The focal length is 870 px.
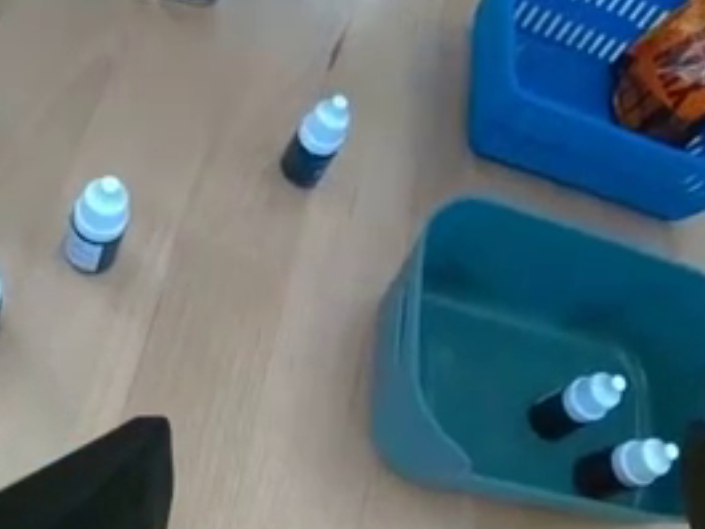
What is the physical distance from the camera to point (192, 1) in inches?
15.54

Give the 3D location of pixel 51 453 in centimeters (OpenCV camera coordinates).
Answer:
(-10.0, 6.3, 28.4)

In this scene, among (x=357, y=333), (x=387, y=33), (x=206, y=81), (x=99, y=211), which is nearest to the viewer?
(x=99, y=211)

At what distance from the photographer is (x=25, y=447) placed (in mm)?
281

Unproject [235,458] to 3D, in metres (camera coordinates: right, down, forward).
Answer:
(-0.042, 0.070, 0.308)

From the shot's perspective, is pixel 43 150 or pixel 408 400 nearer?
pixel 408 400

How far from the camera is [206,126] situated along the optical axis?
36.8 cm

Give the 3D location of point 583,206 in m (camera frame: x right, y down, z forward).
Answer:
(0.116, -0.029, 0.437)

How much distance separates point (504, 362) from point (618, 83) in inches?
7.45

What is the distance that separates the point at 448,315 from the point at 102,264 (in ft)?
0.474

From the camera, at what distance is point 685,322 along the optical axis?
1.223 ft

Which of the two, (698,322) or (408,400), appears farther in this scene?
(698,322)

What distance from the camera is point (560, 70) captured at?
472mm

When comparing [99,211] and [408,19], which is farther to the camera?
[408,19]

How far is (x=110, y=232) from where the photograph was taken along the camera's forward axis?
0.968 ft

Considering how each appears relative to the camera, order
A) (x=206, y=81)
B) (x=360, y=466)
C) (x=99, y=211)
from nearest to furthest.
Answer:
(x=99, y=211) → (x=360, y=466) → (x=206, y=81)

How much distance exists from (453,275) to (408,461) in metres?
0.088

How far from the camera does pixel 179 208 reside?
0.345m

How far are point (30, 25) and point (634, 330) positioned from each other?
0.948 ft

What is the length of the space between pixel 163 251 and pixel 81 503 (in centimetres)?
26.1

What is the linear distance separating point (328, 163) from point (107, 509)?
0.290 m

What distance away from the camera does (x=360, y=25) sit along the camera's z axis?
0.432m

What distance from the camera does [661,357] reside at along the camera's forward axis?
387 mm
